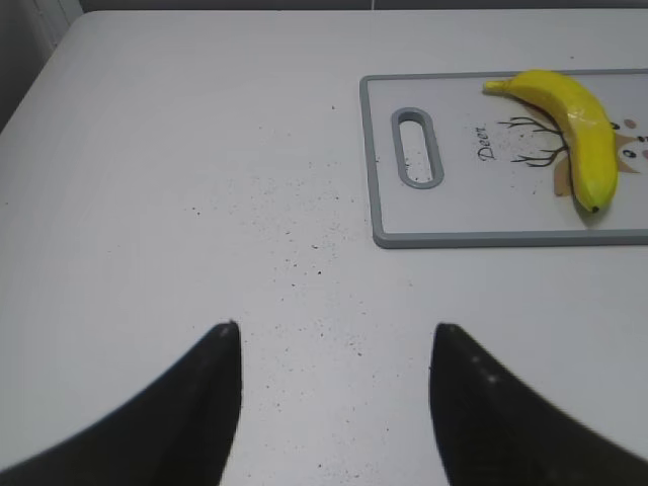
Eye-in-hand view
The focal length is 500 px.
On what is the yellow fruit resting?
On a light board with a grey border
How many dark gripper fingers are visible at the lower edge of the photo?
Two fingers
If you measured straight from the point at (405,34) to the board at (456,217) with a ruler, what would you get?
~11.2 inches.
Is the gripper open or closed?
The gripper is open.
distance camera the board at (456,217)
~16.4 inches.
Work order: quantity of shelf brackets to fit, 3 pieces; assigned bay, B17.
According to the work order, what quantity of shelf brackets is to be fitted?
The quantity of shelf brackets to be fitted is 3 pieces.
